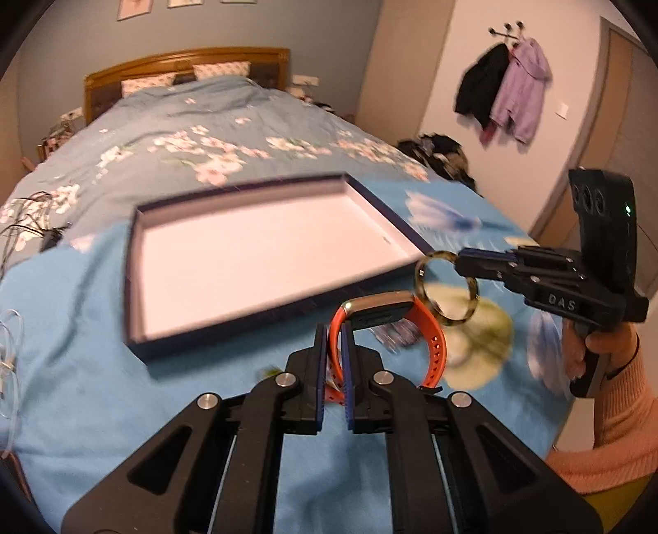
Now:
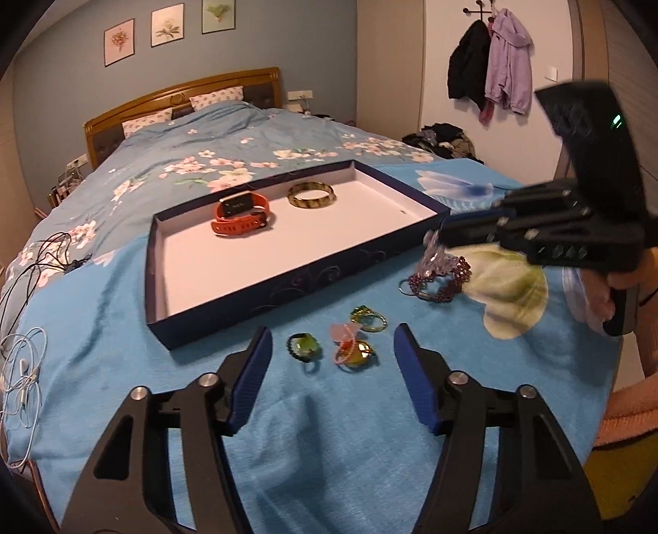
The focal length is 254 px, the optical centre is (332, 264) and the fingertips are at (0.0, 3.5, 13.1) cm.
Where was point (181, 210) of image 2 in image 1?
[164, 204]
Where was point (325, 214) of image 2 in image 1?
[309, 233]
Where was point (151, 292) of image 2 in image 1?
[128, 302]
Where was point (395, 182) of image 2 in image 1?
[384, 207]
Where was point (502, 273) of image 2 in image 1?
[472, 322]
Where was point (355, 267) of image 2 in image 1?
[329, 301]
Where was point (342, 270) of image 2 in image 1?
[317, 305]
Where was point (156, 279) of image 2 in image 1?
[133, 286]
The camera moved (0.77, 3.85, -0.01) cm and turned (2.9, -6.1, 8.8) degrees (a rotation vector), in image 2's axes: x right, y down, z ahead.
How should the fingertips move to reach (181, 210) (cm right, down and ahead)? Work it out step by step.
Match in image 1: (164, 204)
Lens distortion: too large to triangulate
Estimated depth ~ 27.0 cm
Right of the camera ~ -18.8 cm
Down from the camera ~ -6.8 cm
Offset = (right, down, depth) - fingertips = (-18.8, -6.8, 27.0) - (0.0, 3.5, 13.1) = (-18.8, -10.3, 13.9) cm
If I closed now, would that point be between the fingertips? no
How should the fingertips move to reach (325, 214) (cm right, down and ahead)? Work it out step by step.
Match in image 1: (309, 233)
Lens distortion: small
Corrected for the turn = (309, 233) rotated by (-2.9, 6.1, -8.8) degrees = (333, 248)
Shift in y = 248 - 214 = 34 px
Pixels from centre = 248 - 264 = -16 px
Depth = (focal length * move down - pixels from centre * move ahead) / shift = (254 * 3.85 - (-16) * (-0.01)) / 34 = (977.9 - 0.16) / 34 = 977.74 / 34 = 28.8 cm
Right of the camera ~ -0.7 cm
Down from the camera ~ -5.8 cm
Offset = (right, down, depth) - fingertips = (-0.7, -5.8, 28.8) - (0.0, 3.5, 13.1) = (-0.7, -9.3, 15.7) cm
If I closed now, would that point be between the fingertips? no
